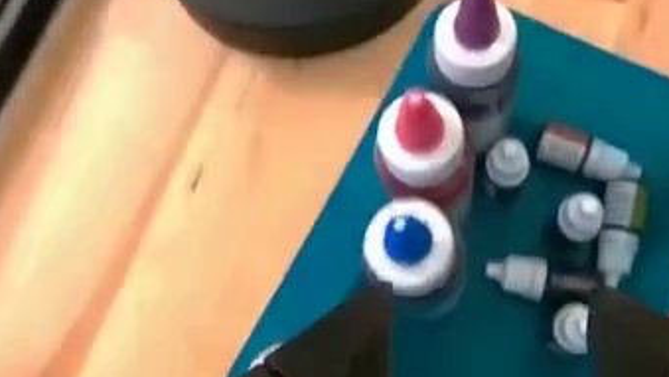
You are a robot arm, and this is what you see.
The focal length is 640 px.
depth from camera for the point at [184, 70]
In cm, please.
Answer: 33 cm.
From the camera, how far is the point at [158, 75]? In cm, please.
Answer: 34 cm.
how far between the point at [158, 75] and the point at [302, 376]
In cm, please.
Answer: 29 cm.
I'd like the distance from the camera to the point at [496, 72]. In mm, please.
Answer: 208 mm.
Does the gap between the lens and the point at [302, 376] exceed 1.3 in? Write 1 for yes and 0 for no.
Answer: 1
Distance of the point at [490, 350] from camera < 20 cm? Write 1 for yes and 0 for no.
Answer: 0
